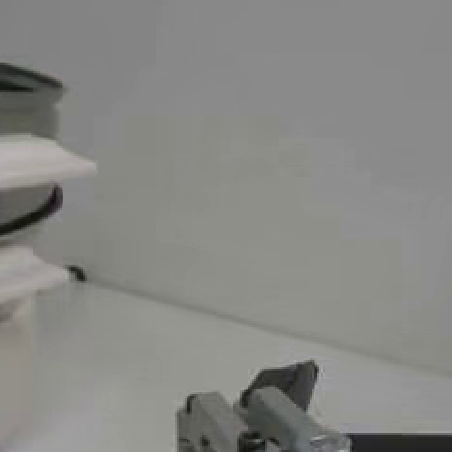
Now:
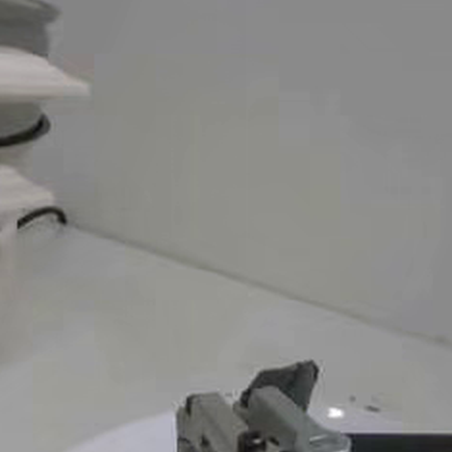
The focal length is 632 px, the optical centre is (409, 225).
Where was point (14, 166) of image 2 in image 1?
[29, 246]
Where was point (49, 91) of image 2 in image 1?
[57, 176]
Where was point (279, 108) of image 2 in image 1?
[286, 155]
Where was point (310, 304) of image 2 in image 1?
[328, 347]
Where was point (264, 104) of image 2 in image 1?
[270, 153]
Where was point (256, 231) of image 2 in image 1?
[271, 277]
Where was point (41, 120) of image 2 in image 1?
[53, 195]
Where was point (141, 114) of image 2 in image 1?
[151, 169]
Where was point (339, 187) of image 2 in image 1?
[349, 229]
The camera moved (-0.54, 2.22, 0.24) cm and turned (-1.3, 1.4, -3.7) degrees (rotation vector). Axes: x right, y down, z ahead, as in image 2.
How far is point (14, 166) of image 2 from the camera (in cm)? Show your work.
In image 1: (29, 246)
Lens distortion: small
Without the rotation = (29, 246) rotated by (1.3, -1.4, 3.7) degrees = (8, 206)
Parallax in y = 206 − 166 = 40 px
Pixels from centre = 206 − 225 = -19 px
Depth = (focal length × move down − pixels from centre × move ahead) ÷ parallax = (632 × 2.22 − (-19) × 0.24) ÷ 40 = (1403.04 − (-4.56)) ÷ 40 = 1407.6 ÷ 40 = 35.2 cm
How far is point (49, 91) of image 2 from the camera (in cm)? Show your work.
In image 1: (57, 176)
Lens distortion: small
Without the rotation = (57, 176) rotated by (1.3, -1.4, 3.7) degrees = (40, 137)
Parallax in y = 137 − 91 = 46 px
Pixels from centre = 137 − 225 = -88 px
Depth = (focal length × move down − pixels from centre × move ahead) ÷ parallax = (632 × 2.22 − (-88) × 0.24) ÷ 46 = (1403.04 − (-21.12)) ÷ 46 = 1424.16 ÷ 46 = 31.0 cm
